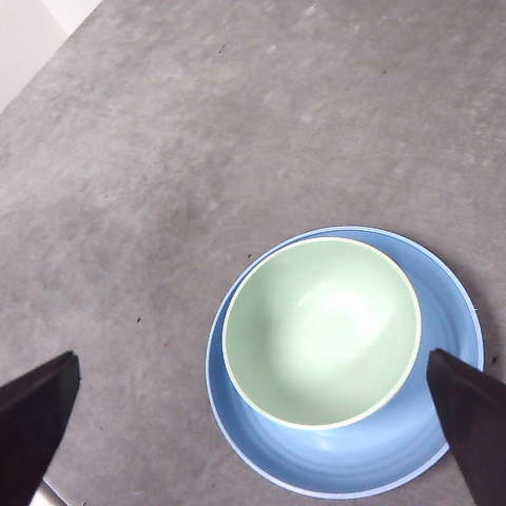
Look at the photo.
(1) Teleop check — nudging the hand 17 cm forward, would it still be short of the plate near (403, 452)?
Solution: no
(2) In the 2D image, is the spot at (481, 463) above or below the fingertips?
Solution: below
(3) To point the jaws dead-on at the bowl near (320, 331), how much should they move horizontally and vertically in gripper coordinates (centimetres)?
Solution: 5.3 cm right / 12.2 cm down
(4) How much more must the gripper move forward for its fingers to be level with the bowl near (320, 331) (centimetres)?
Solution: 22.1 cm
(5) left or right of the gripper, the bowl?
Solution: right
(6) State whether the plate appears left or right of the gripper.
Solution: right
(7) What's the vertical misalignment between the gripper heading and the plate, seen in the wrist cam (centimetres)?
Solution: 16.2 cm down
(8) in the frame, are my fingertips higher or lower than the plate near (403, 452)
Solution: higher
